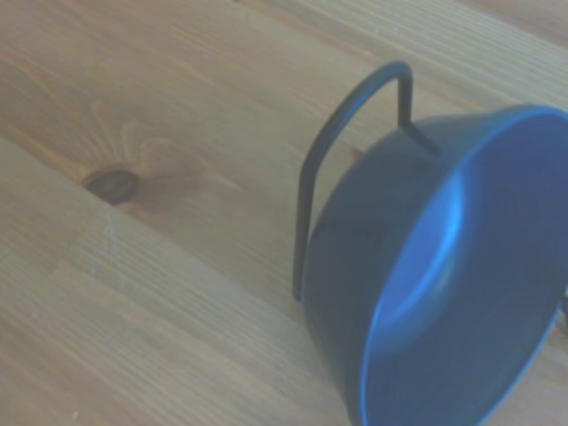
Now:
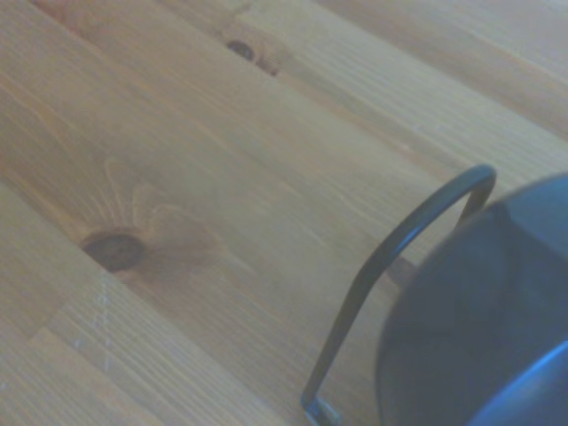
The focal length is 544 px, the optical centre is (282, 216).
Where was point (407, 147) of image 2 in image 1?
[372, 54]
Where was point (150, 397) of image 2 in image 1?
[163, 306]
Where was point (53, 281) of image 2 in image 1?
[63, 220]
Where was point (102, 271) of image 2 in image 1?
[105, 205]
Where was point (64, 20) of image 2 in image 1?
out of view
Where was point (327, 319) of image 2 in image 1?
[310, 222]
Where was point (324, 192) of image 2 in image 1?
[297, 107]
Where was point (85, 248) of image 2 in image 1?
[87, 186]
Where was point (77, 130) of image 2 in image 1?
[62, 80]
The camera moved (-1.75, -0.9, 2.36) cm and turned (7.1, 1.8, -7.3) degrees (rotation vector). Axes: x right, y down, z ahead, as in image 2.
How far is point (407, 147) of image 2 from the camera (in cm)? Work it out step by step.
In image 1: (372, 54)
Lens distortion: small
Without the rotation = (372, 54) rotated by (-7.1, -1.8, 7.3) degrees = (367, 137)
Disparity in x = 367 - 407 = -40 px
Pixels from centre = 367 - 282 = 85 px
Depth = (focal length * move right - pixels from centre * move ahead) / disparity = (544 * (-1.75) - 85 * 2.36) / (-40) = (-952 - 200.6) / (-40) = -1152.6 / (-40) = 28.8 cm
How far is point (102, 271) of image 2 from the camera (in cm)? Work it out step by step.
In image 1: (105, 205)
Lens distortion: small
Without the rotation = (105, 205) rotated by (-7.1, -1.8, 7.3) degrees = (84, 249)
Disparity in y = 249 - 271 = -22 px
Pixels from centre = 249 - 216 = 33 px
Depth = (focal length * move down - pixels from centre * move ahead) / disparity = (544 * (-0.9) - 33 * 2.36) / (-22) = (-489.6 - 77.88) / (-22) = -567.48 / (-22) = 25.8 cm
